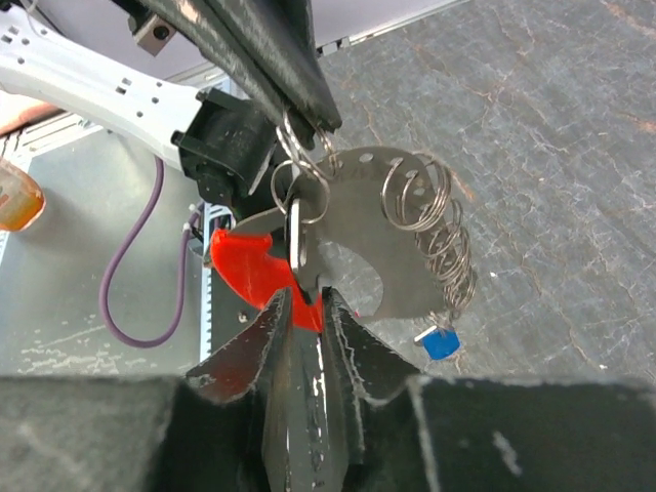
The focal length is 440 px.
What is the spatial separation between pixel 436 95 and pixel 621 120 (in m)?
0.182

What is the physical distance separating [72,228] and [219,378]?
2.058 ft

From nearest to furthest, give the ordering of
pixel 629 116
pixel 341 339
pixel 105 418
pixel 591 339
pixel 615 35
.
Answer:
pixel 105 418 < pixel 341 339 < pixel 591 339 < pixel 629 116 < pixel 615 35

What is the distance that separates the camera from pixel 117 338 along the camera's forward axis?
1.595 ft

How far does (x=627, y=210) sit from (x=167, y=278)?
0.462 meters

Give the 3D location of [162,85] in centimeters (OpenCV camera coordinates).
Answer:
(-14.6, -14.1, 38.3)

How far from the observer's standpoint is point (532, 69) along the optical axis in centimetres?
48.3

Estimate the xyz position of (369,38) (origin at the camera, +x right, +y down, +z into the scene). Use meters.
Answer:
(0.055, -0.276, 0.590)

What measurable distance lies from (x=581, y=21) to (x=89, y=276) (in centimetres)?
64.6

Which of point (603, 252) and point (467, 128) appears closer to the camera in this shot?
point (603, 252)

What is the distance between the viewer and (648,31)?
1.507 ft

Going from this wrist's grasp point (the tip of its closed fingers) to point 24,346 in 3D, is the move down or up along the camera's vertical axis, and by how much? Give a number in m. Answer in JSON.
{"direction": "down", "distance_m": 0.107}

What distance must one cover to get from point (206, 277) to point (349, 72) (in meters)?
0.317

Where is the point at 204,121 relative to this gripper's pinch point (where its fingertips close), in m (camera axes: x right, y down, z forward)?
(-0.100, -0.125, 0.231)

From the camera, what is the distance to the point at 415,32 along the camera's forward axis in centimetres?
56.8

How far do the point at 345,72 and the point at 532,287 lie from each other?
0.358 meters

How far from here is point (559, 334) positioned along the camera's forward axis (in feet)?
1.164

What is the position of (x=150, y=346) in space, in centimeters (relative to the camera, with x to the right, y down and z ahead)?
(-18.9, 10.7, 46.2)

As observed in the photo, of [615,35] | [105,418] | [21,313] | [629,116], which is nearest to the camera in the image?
[105,418]

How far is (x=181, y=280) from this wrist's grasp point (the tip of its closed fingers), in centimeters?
37.5

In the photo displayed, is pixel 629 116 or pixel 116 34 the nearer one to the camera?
pixel 629 116

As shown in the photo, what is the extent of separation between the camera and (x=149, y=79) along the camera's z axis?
1.254 feet

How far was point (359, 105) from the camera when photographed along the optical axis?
53.9 centimetres

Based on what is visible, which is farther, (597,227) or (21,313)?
(21,313)

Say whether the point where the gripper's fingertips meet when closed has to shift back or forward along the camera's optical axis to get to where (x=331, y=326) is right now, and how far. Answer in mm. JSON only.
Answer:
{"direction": "back", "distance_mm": 43}

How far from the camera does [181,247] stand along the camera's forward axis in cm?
51.2

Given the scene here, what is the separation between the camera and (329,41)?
647 mm
